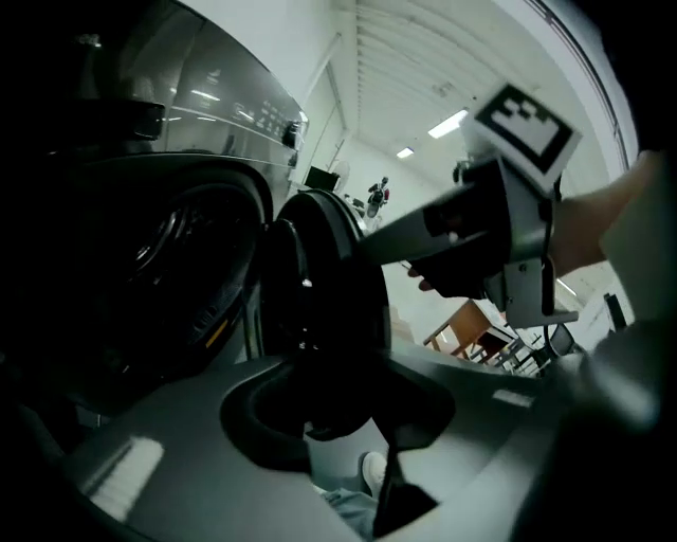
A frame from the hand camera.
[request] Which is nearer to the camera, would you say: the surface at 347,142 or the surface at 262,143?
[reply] The surface at 262,143 is in front.
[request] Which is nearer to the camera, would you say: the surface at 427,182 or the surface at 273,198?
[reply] The surface at 273,198 is in front.
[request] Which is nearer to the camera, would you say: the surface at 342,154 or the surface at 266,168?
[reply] The surface at 266,168 is in front.
